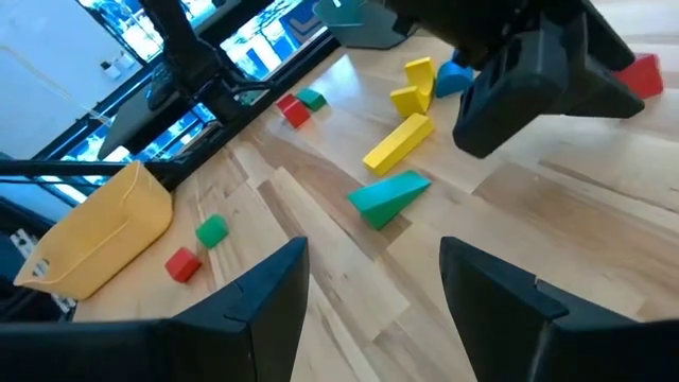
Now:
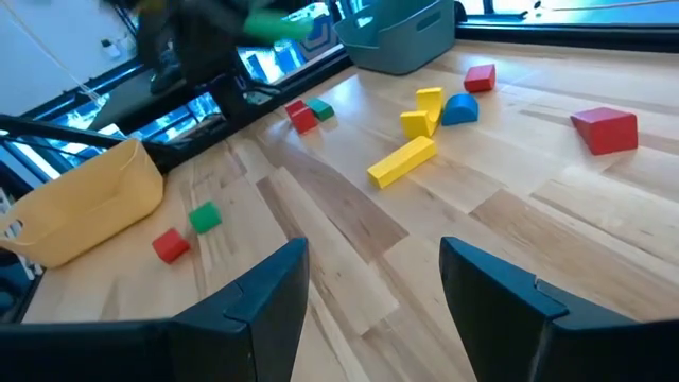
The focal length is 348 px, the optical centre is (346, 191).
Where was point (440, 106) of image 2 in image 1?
[432, 77]
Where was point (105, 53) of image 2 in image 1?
[106, 75]
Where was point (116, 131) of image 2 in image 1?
[124, 152]
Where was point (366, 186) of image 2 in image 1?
[364, 176]
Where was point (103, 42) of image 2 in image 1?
[103, 65]
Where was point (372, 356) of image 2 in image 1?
[386, 362]
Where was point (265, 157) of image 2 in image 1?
[264, 159]
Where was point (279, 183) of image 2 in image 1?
[279, 184]
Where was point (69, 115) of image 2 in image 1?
[89, 139]
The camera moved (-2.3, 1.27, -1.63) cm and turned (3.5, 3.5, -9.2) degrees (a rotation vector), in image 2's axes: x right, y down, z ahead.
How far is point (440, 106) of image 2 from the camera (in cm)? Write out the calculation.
Match in image 1: (432, 77)
Lens distortion: small
Corrected for the turn = (432, 77) rotated by (-3.5, -3.5, 9.2) degrees = (423, 114)
Disparity in x = 423 - 440 = -17 px
Pixels from centre = 423 - 346 = 77 px
Depth = (focal length * move right - pixels from centre * move ahead) / disparity = (348 * (-2.3) - 77 * (-1.63)) / (-17) = (-800.4 - (-125.51)) / (-17) = -674.89 / (-17) = 39.7 cm
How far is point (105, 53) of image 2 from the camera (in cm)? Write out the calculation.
Match in image 1: (106, 75)
Lens distortion: small
Corrected for the turn = (106, 75) rotated by (-3.5, -3.5, 9.2) degrees = (100, 55)
Disparity in x = 100 - 105 = -5 px, too small to triangulate
Depth ≈ 239.7 cm
